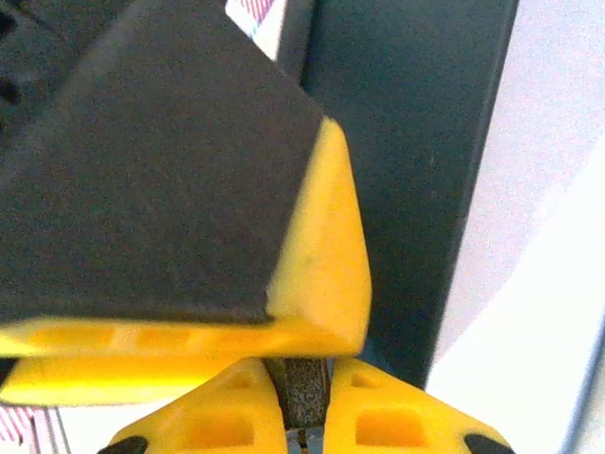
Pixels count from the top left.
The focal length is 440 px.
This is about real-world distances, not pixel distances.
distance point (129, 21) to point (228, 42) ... 1.4 cm
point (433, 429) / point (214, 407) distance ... 3.5 cm
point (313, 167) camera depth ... 6.8 cm
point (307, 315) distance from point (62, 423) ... 59.3 cm
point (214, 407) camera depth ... 7.3 cm
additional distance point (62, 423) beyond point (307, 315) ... 46.7 cm
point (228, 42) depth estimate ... 6.5 cm
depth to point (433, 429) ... 6.5 cm
